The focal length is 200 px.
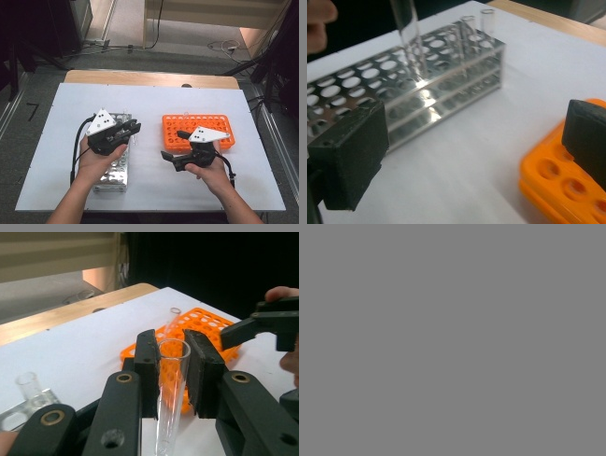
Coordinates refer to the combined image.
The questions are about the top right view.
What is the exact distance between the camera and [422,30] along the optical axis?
18.02 inches

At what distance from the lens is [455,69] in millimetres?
229

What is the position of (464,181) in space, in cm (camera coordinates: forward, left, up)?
(21.3, -0.9, -7.3)

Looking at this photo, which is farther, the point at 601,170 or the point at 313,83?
the point at 313,83

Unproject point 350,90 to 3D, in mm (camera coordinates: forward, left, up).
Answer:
(221, 115, 23)

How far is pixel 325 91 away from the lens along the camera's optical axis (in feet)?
0.736

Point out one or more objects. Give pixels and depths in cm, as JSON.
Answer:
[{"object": "metal rack", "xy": [380, 88], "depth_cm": 21.9}]

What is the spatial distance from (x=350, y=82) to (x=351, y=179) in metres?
0.193

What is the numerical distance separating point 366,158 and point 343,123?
0.015 metres

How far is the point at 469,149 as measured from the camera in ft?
0.783

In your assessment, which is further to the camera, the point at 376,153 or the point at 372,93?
the point at 372,93

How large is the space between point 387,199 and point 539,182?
150 mm

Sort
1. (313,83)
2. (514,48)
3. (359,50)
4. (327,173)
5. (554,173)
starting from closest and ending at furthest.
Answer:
(327,173) < (554,173) < (313,83) < (514,48) < (359,50)

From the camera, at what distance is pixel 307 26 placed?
168 mm

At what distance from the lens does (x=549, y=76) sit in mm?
310

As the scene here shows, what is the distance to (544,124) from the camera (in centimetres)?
25.1

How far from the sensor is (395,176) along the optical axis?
22.6 centimetres

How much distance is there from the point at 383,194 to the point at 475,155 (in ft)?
0.353
